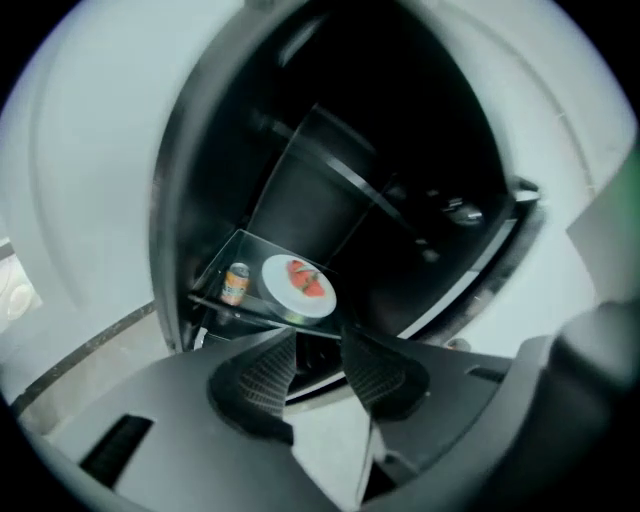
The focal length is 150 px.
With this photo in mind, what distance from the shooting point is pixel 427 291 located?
21.0cm

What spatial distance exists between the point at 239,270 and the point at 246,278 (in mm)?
27

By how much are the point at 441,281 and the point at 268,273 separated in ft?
0.921

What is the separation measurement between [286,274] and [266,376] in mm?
220

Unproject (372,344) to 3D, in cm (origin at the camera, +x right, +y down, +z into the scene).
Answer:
(2.6, 4.3, 6.5)

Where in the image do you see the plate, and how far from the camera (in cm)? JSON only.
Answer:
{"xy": [299, 288], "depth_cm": 26.8}

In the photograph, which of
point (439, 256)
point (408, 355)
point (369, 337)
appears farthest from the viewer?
point (439, 256)

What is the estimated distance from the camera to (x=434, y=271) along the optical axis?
0.208 metres

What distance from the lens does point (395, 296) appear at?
0.261 metres

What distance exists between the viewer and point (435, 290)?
0.651 feet

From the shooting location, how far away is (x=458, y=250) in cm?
18.0

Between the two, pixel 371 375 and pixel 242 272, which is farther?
pixel 242 272

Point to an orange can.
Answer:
[235,284]

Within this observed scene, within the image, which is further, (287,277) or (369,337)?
(287,277)

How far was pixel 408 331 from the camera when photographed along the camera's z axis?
0.722 feet

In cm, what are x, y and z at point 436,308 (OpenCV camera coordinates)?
(18.2, 8.2, 19.4)

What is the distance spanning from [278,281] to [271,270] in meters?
0.025

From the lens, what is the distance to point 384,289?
0.943 feet

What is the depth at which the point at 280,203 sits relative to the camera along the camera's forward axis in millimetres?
366
